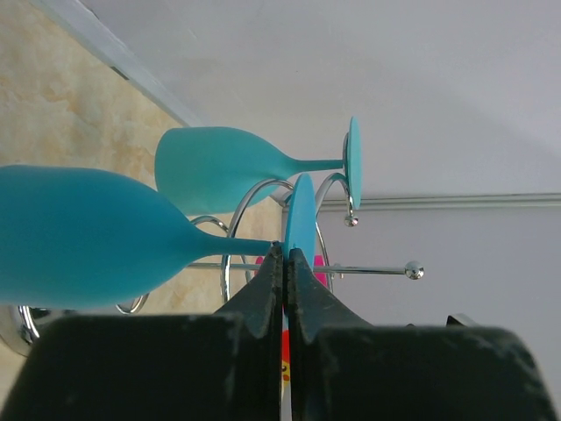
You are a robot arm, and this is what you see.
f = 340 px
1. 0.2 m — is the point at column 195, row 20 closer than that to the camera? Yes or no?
No.
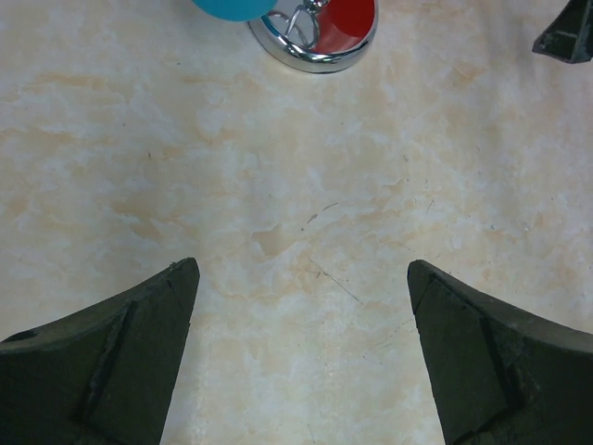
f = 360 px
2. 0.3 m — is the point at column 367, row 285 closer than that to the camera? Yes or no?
No.
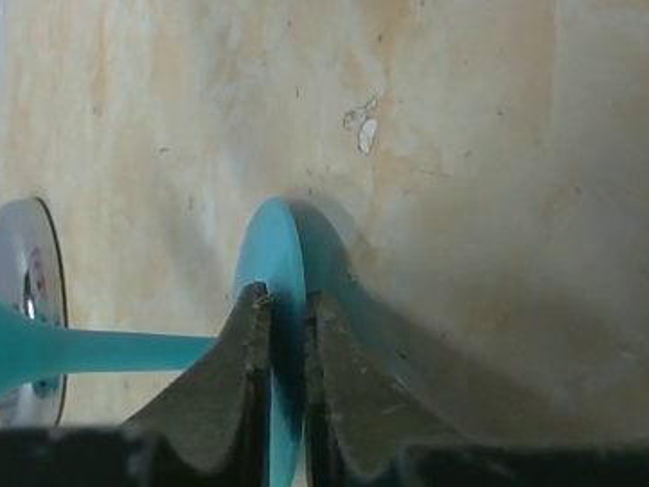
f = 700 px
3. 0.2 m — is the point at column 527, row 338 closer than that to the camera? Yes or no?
Yes.
